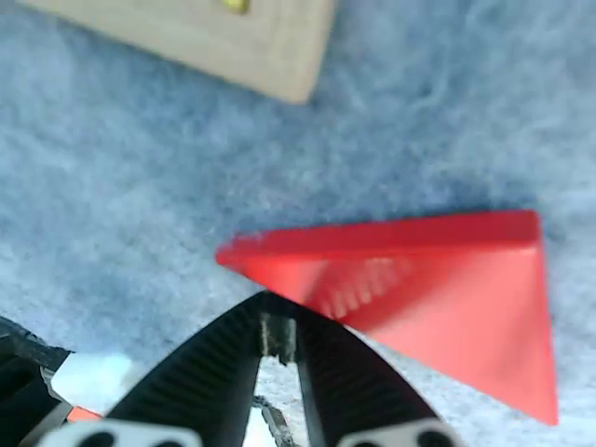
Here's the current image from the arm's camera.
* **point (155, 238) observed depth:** 0.112 m
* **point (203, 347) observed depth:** 0.096 m
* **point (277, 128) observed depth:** 0.077 m
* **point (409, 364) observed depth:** 0.118 m
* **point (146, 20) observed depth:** 0.060 m
